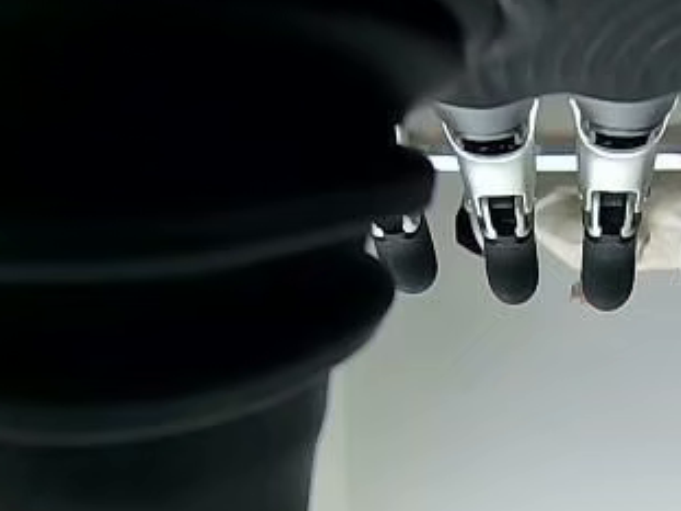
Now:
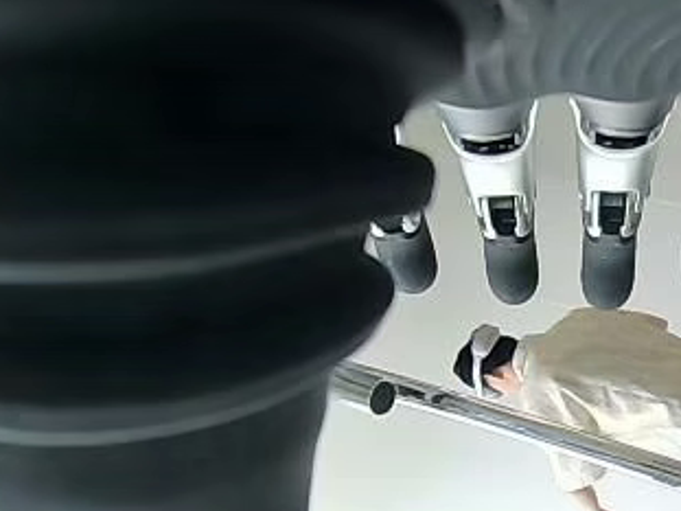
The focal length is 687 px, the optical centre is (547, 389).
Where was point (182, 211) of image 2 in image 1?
on the gripper
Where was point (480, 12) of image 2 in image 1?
on the gripper
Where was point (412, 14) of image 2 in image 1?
on the gripper
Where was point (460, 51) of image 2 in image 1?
on the gripper
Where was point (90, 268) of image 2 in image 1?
on the gripper
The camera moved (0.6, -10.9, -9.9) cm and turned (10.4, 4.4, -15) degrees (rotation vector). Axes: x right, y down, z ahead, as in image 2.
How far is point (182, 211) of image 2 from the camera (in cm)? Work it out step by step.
In image 1: it moves with the camera, so can't triangulate
Depth by eye ~ 4.5 cm
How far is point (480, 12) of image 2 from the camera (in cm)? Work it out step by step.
In image 1: it moves with the camera, so can't triangulate
Depth by eye ~ 6.0 cm
